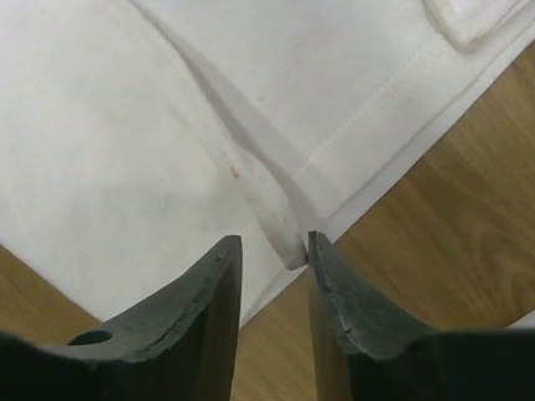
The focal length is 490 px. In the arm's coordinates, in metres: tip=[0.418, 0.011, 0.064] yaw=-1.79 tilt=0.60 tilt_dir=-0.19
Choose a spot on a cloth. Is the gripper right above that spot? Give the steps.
Cloth: at (47, 110)
Going straight down, the gripper lands at: (278, 211)
Offset right in the image ≈ -0.082 m
Offset up in the image ≈ 0.037 m
Image right, in the arm's axes = (cos(yaw), sin(yaw)) = (cos(-1.79), sin(-1.79)) = (-0.217, -0.976)
Image up, in the arm's axes = (-sin(yaw), cos(yaw)) = (0.976, -0.217)
Move = offset right · image right + offset up · image up = -0.082 · (-0.217, -0.976) + 0.037 · (0.976, -0.217) = (0.054, 0.072) m
New position = tip + move = (0.418, 0.011) + (0.054, 0.072) = (0.472, 0.083) m
Distance to move = √(0.054² + 0.072²) = 0.090 m
Lined up (within 0.02 m)? 0.090 ≥ 0.02, so no
